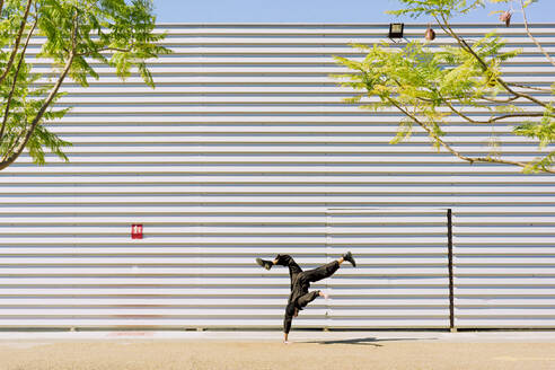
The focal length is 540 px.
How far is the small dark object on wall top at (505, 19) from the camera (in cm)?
836.7
